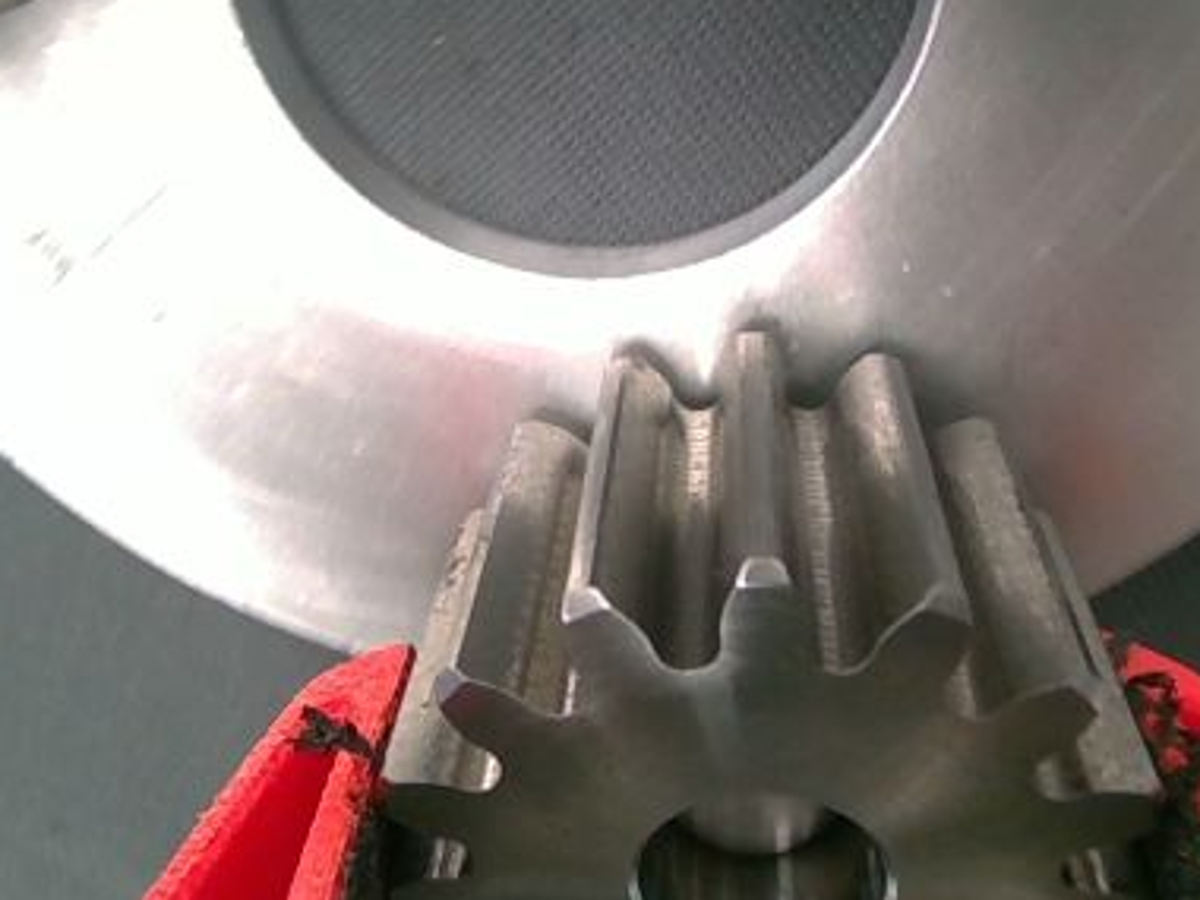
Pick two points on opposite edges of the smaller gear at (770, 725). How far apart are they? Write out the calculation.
True span ≈ 4.4 cm
Edge pixels: (435, 682), (1155, 776)
Span in the image = √((1155 − 435)² + (776 − 682)²) = 726 px
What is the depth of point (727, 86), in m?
0.097
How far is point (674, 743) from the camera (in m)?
0.073
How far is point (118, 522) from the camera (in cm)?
11.4
